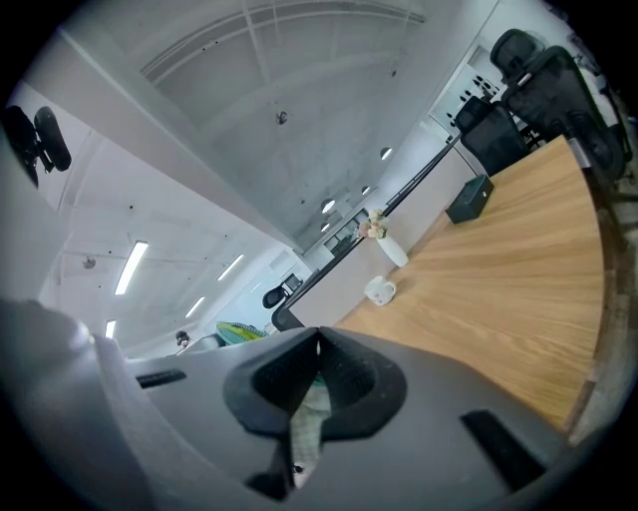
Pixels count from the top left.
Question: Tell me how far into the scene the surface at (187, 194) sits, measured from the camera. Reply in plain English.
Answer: Estimated at 224.9 centimeters.

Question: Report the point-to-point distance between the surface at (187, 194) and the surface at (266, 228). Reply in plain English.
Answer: Estimated: 176.2 centimeters.

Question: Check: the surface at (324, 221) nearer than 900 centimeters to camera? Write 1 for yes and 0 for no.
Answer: 1

